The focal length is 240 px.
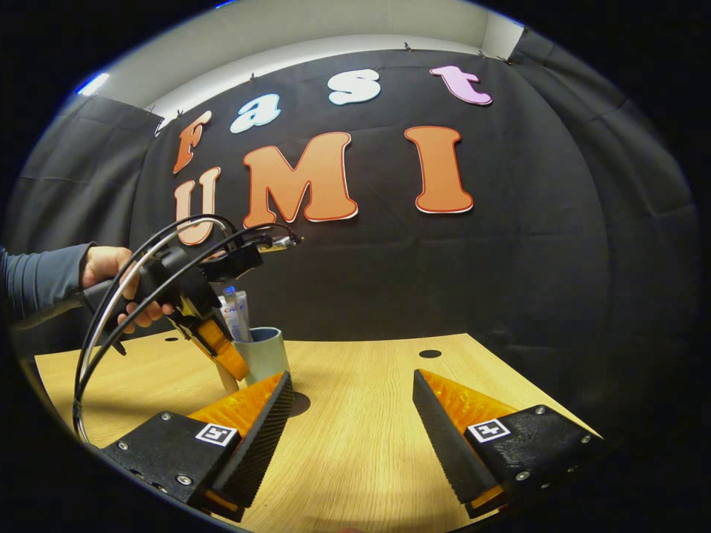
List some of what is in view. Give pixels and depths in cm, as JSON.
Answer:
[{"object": "desktop", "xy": [361, 443], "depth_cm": 21.1}]

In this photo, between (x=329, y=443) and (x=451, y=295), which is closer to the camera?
(x=329, y=443)

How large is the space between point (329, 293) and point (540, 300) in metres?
0.64

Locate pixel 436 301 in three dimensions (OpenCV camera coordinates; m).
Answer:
(0.224, 0.109, 0.622)

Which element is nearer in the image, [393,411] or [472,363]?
[393,411]

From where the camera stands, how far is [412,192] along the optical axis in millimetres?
599

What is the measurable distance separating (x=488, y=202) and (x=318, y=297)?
1.899 ft

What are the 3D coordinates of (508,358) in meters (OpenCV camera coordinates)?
(0.485, 0.324, 0.582)

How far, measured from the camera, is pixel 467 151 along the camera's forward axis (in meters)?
0.56

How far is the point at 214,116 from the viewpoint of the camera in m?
0.74

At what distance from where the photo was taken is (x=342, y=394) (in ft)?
1.15

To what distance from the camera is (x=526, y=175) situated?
1.718ft

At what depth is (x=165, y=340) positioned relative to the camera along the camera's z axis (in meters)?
0.62

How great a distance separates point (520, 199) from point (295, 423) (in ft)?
2.57

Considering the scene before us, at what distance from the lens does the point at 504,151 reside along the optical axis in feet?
1.74

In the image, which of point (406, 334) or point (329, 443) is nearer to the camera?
point (329, 443)

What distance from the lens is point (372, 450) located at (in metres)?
0.20

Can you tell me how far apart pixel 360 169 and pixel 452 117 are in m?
0.37
